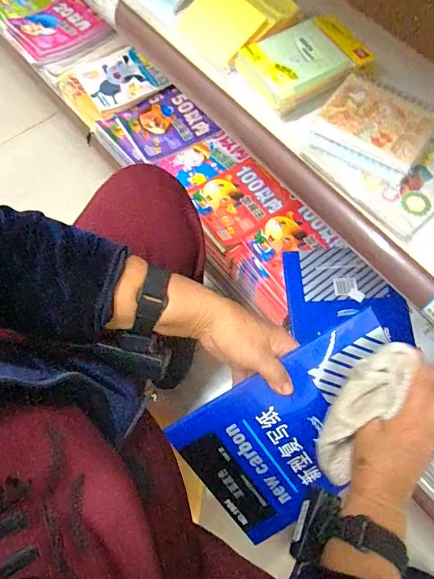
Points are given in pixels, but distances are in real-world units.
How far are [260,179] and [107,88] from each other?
1.275 ft

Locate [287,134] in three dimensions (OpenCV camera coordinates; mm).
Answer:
(83, -180, 470)

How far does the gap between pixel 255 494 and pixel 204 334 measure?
202 millimetres

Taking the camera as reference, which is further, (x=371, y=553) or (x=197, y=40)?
(x=197, y=40)

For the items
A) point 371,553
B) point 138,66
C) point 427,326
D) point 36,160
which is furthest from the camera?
point 36,160

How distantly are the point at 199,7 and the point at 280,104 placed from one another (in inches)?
8.18

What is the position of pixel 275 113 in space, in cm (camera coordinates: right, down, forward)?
(7.1, -20.5, 47.4)

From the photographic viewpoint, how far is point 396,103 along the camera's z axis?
17.35 inches

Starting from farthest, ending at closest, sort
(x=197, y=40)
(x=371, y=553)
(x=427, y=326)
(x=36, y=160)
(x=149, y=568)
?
(x=36, y=160)
(x=427, y=326)
(x=197, y=40)
(x=371, y=553)
(x=149, y=568)

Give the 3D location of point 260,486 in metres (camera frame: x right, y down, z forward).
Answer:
(0.050, 0.227, 0.431)

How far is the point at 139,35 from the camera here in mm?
551

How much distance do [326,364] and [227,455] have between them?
0.491ft

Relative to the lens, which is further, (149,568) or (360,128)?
(360,128)

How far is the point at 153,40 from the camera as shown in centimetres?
54.1

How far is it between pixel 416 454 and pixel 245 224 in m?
0.46

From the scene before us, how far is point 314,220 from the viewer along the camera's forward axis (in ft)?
2.23

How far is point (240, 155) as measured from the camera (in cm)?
78.3

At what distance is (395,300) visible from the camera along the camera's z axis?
606 millimetres

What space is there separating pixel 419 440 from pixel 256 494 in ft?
0.64

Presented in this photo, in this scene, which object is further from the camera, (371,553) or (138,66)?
(138,66)

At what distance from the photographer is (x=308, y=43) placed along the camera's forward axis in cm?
47.2

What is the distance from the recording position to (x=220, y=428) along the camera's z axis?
0.41 meters

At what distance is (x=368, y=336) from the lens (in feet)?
1.29
